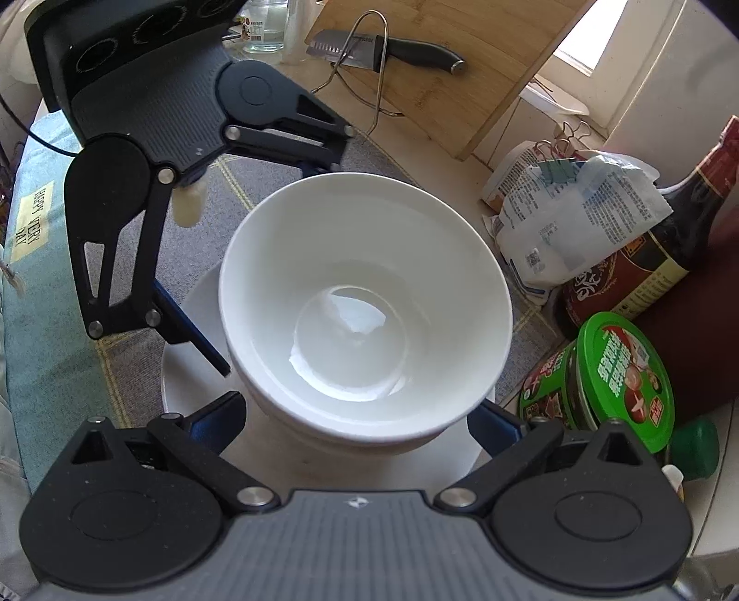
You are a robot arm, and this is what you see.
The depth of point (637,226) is 6.6 inches.
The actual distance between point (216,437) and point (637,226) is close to 10.4 inches.
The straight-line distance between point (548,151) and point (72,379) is 17.5 inches.
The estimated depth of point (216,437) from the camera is 4.1 inches.
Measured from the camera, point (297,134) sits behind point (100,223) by 2.2 inches.
